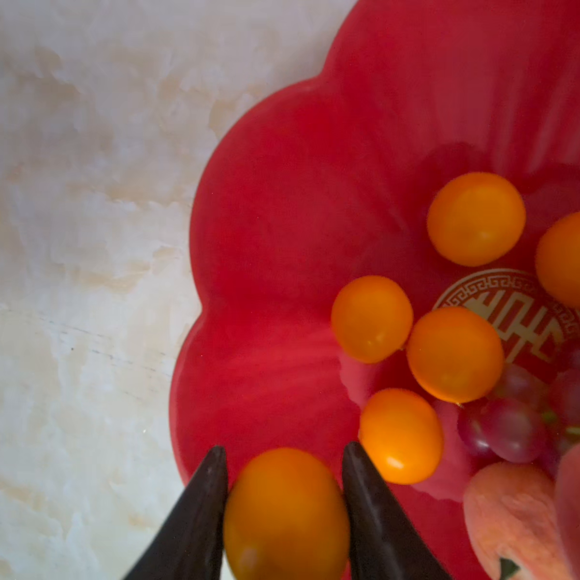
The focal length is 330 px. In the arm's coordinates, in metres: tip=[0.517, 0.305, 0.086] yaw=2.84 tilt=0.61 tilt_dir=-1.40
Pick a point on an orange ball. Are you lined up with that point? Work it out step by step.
Orange ball: pixel (399, 421)
Spot straight below the gripper: (282, 461)
Error right in the picture ≈ 0.034 m
Error up in the picture ≈ 0.002 m
Picture right, in the arm's axes = (cos(yaw), sin(yaw)) = (cos(2.84), sin(2.84)) = (-0.955, 0.297)
Picture up, in the arm's axes = (-sin(yaw), cos(yaw)) = (-0.297, -0.955)
Move = error right × picture right + error up × picture up = 0.034 × (-0.955, 0.297) + 0.002 × (-0.297, -0.955) = (-0.033, 0.008) m
New position = tip + move = (0.517, 0.305) + (-0.033, 0.008) = (0.484, 0.313) m
Length of the move = √((-0.033)² + 0.008²) = 0.034 m
Lined up (within 0.02 m)? 0.034 ≥ 0.02, so no
